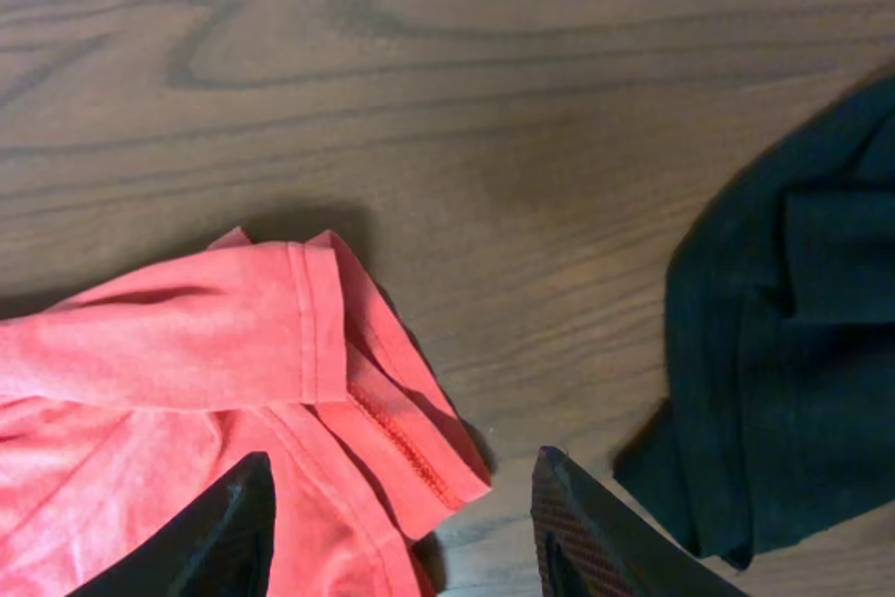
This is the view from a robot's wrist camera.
**How far am I from the small dark cloth located at (789, 441), measured at the fingertips?**
~0.182 m

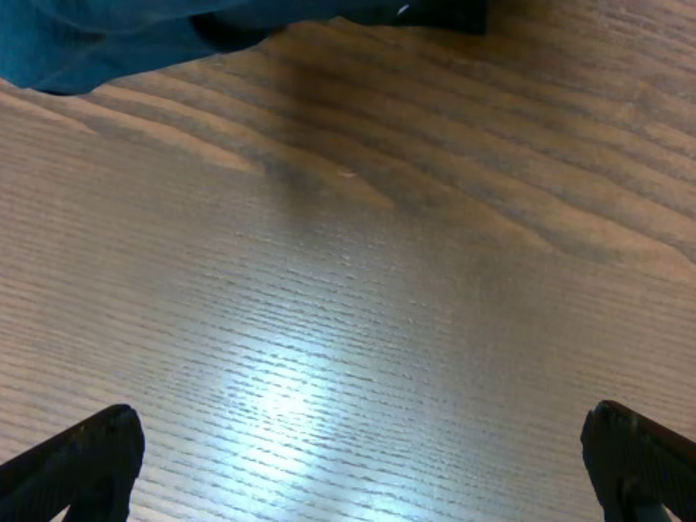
**How far am I from the navy garment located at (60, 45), measured at the fingertips?**
~0.106 m

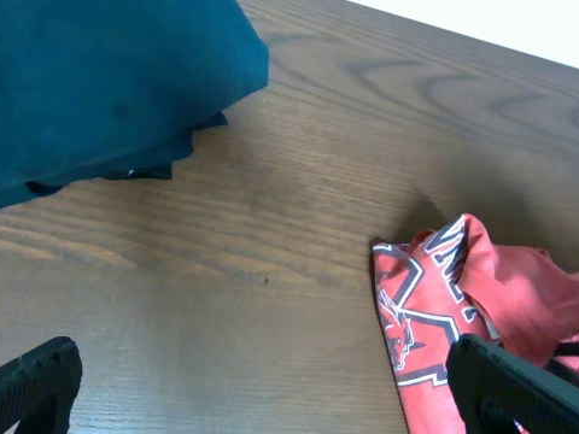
**How far am I from the navy garment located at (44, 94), measured at the fingertips?**
~0.220 m

